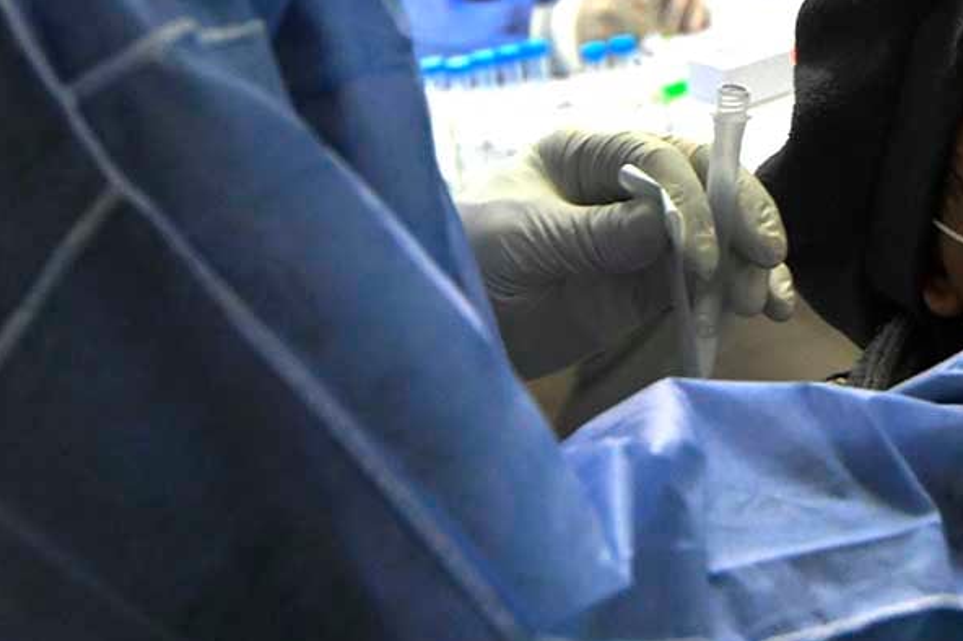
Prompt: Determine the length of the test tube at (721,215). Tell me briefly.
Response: At full length, the test tube at (721,215) measures close to 126 mm.

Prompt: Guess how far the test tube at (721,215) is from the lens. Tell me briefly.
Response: The distance between the lens and the test tube at (721,215) is 1202 mm.

